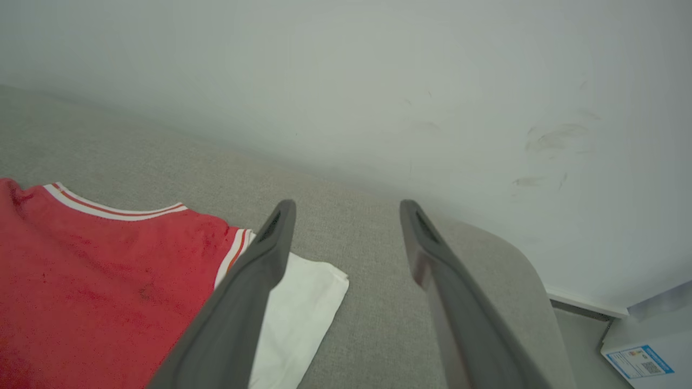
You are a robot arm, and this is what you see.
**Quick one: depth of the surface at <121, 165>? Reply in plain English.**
Maybe 328 millimetres.

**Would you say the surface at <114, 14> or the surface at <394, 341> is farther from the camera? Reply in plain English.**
The surface at <114, 14>, I'd say.

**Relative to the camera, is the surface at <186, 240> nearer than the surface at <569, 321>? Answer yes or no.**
yes

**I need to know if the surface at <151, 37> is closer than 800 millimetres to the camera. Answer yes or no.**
yes

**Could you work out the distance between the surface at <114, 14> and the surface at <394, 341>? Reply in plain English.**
I'd say 646 millimetres.

